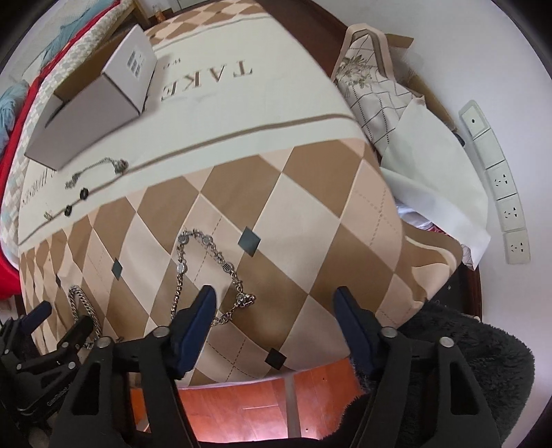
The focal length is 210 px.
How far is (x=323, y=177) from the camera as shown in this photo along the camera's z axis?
14.0cm

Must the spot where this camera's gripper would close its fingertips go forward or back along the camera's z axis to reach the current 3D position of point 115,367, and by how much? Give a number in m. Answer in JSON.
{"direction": "back", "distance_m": 0.074}

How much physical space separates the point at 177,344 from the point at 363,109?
1.825 ft

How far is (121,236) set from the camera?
0.475 feet

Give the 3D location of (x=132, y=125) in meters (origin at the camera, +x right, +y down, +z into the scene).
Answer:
(-0.145, -0.111, 0.161)

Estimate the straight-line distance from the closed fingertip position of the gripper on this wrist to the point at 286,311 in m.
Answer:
0.01

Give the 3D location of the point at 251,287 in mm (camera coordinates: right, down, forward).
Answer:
(-15, 34, 133)

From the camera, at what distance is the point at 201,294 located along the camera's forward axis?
10.4 cm

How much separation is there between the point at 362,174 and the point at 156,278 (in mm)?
168

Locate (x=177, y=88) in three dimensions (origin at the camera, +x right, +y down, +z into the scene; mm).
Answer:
(-99, -149, 162)

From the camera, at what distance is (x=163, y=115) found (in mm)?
158

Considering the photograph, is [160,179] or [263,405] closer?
[160,179]

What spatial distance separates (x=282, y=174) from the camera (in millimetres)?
142

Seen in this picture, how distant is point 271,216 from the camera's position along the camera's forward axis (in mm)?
138

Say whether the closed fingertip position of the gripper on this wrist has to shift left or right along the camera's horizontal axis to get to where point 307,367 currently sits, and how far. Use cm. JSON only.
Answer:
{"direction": "right", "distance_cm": 2.2}

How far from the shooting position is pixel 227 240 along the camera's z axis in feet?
0.45

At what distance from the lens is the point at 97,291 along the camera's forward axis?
0.461 feet

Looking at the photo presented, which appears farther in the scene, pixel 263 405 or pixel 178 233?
pixel 263 405

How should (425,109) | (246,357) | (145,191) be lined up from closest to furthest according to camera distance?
(246,357), (145,191), (425,109)

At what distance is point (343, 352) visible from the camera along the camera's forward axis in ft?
0.41

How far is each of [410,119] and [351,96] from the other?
0.16m

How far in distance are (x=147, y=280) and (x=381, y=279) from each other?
168mm

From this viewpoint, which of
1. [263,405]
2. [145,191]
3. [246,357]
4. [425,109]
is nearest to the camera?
[246,357]

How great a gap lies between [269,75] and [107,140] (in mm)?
184

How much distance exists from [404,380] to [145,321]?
0.554 ft

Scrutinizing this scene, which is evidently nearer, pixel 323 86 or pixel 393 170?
pixel 323 86

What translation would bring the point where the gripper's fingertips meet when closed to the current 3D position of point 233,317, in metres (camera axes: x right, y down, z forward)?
(-0.028, 0.019, 0.002)
